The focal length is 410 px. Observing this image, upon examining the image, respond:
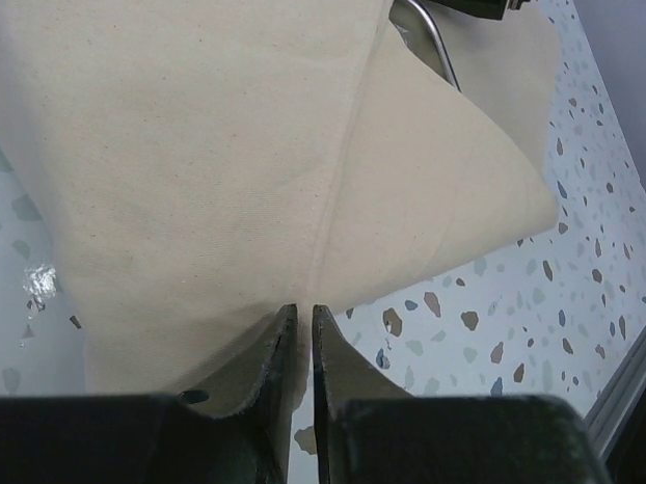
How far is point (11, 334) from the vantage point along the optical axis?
0.154 metres

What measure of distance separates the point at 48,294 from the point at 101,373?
0.049 meters

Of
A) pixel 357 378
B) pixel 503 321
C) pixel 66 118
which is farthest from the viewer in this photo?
pixel 503 321

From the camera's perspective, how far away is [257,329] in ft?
0.516

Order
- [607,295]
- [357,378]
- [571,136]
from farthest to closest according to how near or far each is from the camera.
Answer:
[571,136] > [607,295] > [357,378]

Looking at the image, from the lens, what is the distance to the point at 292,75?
0.179 metres

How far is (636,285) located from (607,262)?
0.236ft

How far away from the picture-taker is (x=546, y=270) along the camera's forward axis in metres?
0.373

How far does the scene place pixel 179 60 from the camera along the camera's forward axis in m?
0.158

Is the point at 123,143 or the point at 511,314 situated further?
the point at 511,314

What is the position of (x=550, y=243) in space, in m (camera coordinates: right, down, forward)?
(0.221, 0.002, 0.387)

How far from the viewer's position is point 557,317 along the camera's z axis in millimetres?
367

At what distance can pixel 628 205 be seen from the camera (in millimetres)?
515

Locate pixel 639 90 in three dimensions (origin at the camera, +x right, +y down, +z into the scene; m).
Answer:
(0.435, -0.208, 0.546)

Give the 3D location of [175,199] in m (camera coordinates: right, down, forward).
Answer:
(-0.055, -0.016, 0.151)

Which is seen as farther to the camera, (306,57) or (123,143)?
(306,57)

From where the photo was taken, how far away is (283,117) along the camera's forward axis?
17.3 cm

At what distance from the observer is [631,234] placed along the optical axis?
50.0cm

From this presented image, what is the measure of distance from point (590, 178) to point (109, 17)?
1.661ft

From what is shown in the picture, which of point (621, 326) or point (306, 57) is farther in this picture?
point (621, 326)

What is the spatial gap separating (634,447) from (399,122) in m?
0.398

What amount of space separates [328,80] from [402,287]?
4.37 inches
